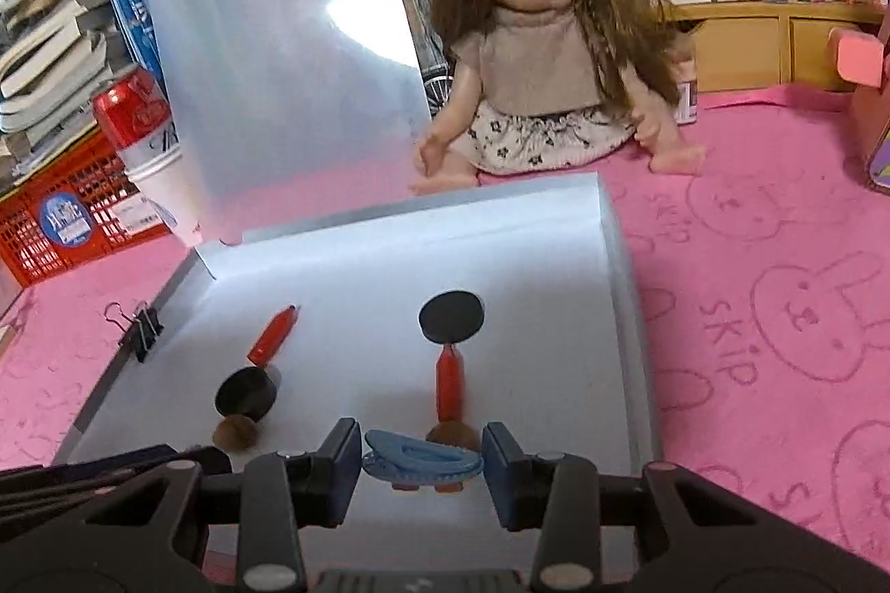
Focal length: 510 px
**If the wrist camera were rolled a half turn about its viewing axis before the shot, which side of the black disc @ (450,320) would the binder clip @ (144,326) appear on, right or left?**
right

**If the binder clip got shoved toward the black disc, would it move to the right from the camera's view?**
yes

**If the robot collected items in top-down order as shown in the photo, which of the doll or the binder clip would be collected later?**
the binder clip

